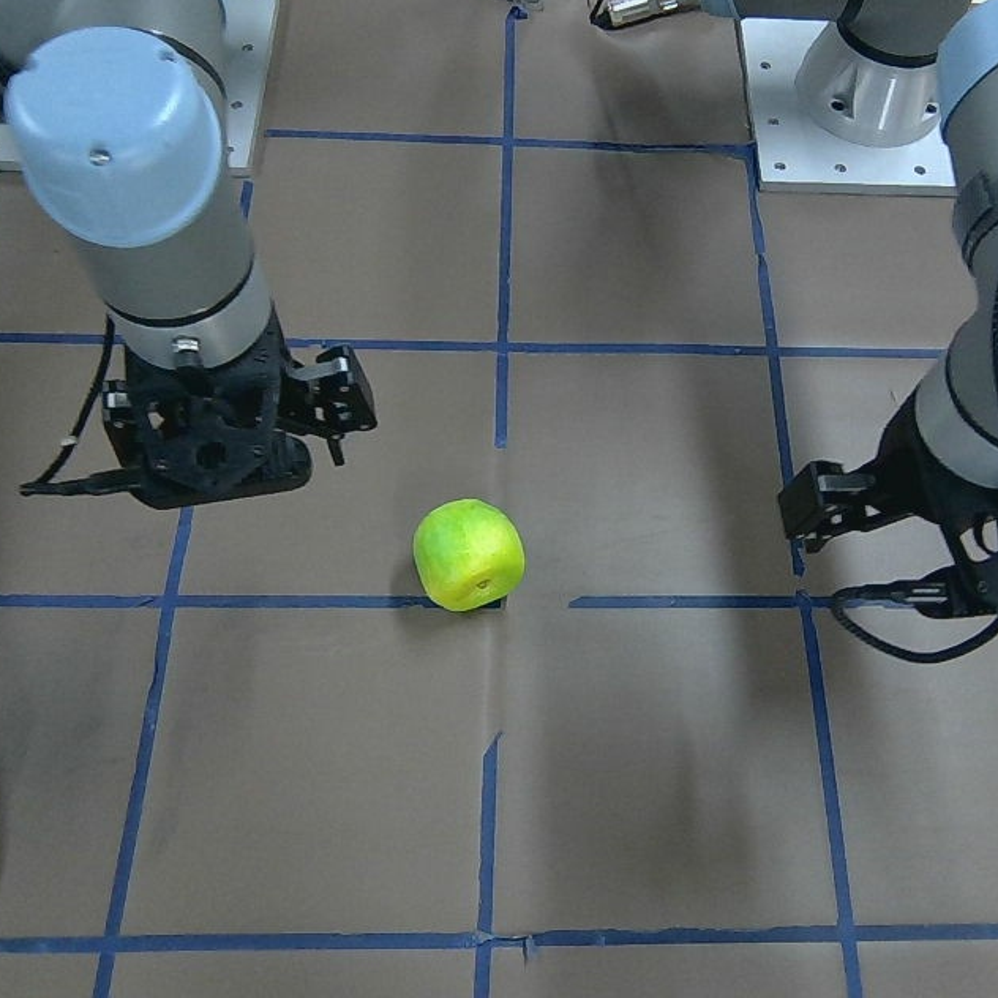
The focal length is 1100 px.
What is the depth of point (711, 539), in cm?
88.7
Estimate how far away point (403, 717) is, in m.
0.80
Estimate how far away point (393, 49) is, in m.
1.15
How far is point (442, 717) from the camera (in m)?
0.81
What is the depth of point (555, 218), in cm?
104.4
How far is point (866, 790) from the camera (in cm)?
79.7
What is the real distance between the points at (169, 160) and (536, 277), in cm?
58.9
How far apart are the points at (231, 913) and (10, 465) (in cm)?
40.8
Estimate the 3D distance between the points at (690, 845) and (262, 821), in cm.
29.9
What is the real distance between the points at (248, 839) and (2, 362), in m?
0.47
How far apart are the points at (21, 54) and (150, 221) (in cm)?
11.7
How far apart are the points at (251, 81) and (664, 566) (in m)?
0.64
